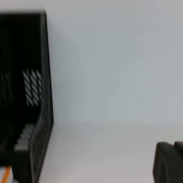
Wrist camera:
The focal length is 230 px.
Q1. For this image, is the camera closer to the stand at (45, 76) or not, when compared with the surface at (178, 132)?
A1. Yes.

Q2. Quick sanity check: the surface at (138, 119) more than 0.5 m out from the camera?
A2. Yes.

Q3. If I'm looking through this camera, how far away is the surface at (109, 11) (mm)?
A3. From the viewpoint of this photo, the surface at (109, 11) is 528 mm away.

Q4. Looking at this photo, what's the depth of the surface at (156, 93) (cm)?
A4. Seen from the camera, the surface at (156, 93) lies at a depth of 60.7 cm.

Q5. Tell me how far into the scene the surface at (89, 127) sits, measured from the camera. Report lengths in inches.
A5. The camera is separated from the surface at (89, 127) by 24.0 in.

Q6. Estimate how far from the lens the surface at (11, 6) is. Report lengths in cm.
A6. Along the camera's viewing axis, the surface at (11, 6) is 51.7 cm out.

